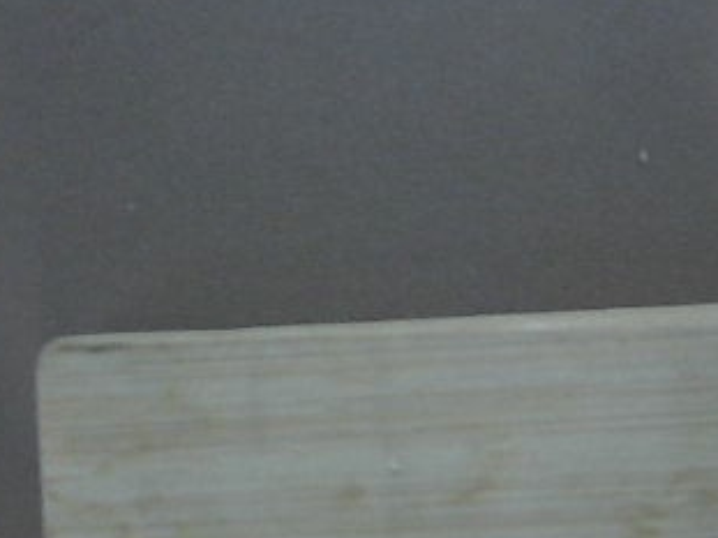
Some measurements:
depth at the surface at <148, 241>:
0.180 metres
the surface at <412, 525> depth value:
0.159 metres
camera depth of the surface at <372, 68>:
0.180 metres
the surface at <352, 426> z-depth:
0.160 metres
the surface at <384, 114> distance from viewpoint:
0.180 metres
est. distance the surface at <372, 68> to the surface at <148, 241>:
0.047 metres
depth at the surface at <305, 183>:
0.180 metres
